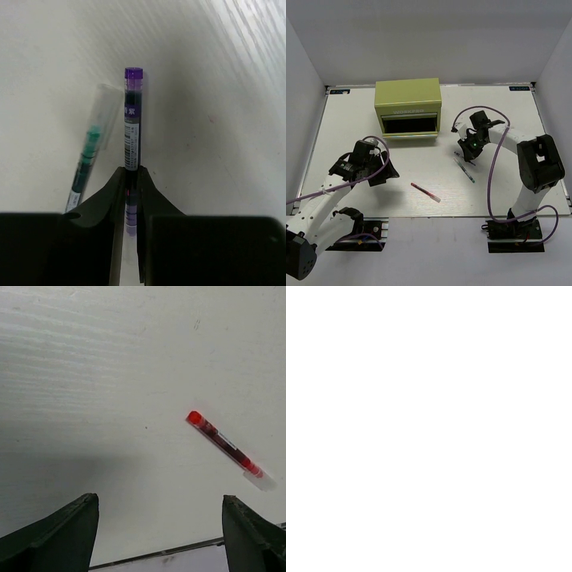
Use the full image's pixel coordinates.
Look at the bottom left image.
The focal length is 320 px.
> From fingertips to the red pen at pixel (x=231, y=448), what's the distance? (Unit: cm)
14 cm.
